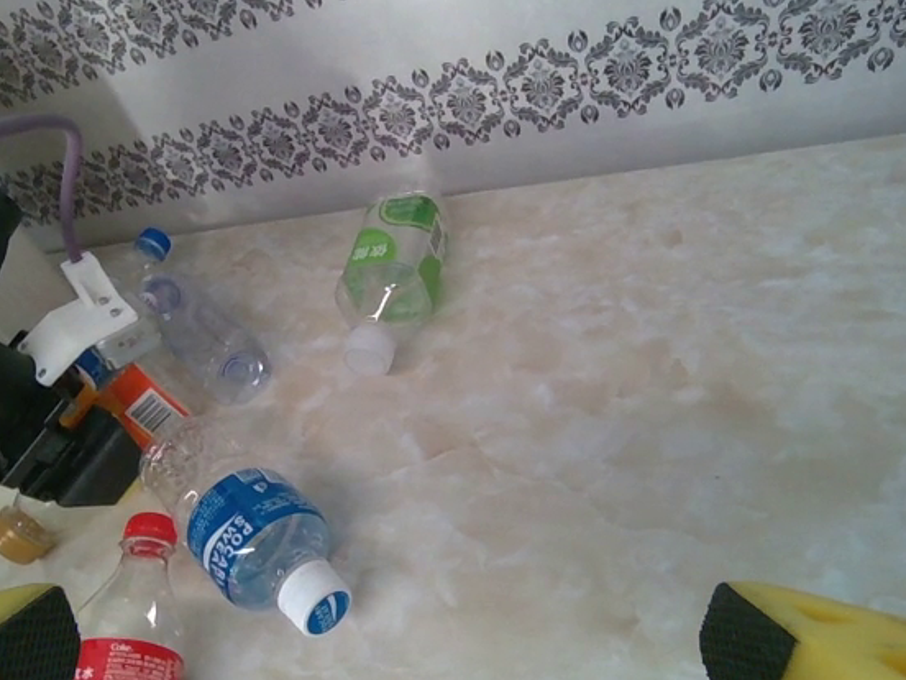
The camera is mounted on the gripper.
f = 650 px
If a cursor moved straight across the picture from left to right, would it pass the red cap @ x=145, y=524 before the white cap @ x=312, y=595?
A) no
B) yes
B)

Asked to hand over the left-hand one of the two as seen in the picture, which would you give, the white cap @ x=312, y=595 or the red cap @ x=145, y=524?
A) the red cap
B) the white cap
A)

